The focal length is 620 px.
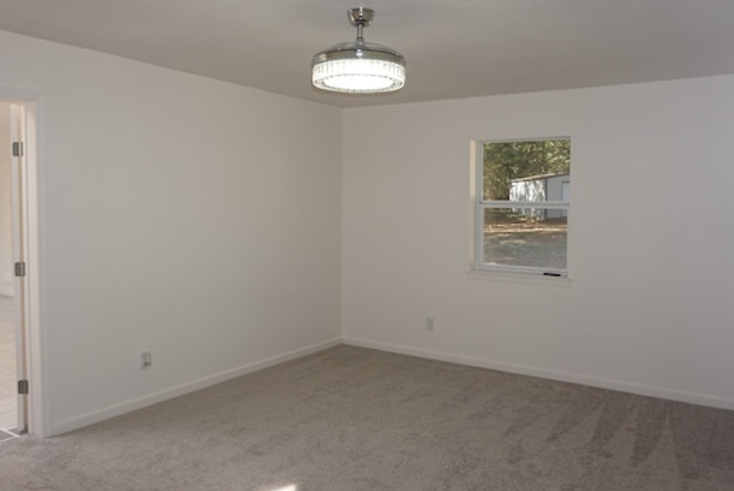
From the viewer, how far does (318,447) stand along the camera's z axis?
361 cm

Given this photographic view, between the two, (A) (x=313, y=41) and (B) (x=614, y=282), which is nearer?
(A) (x=313, y=41)

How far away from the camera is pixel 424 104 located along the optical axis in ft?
18.1

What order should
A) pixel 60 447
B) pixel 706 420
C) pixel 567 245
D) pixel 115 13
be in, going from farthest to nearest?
pixel 567 245 > pixel 706 420 > pixel 60 447 > pixel 115 13

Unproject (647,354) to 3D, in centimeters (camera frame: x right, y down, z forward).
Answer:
(206, 80, 469)

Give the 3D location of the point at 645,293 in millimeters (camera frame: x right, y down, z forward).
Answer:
(2041, 350, 4662)

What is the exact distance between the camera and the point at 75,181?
12.2ft

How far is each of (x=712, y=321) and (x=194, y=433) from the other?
3.57 meters

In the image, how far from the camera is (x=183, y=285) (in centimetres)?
449

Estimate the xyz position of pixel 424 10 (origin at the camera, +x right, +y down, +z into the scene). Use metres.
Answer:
(0.27, -1.09, 2.87)

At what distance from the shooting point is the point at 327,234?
234 inches

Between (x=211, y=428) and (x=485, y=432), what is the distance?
5.55ft

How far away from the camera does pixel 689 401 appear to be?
4.54m

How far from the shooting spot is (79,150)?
12.2 ft

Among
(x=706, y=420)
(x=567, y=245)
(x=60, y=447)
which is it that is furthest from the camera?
(x=567, y=245)

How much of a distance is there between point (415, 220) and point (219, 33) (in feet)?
9.29

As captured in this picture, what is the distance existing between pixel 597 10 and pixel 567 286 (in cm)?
256

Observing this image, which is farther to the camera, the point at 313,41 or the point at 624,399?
the point at 624,399

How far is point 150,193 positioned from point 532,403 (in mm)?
3021

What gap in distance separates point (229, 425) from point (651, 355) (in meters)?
3.06

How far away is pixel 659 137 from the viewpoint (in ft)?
14.9

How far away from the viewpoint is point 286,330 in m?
5.50

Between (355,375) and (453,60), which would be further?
(355,375)
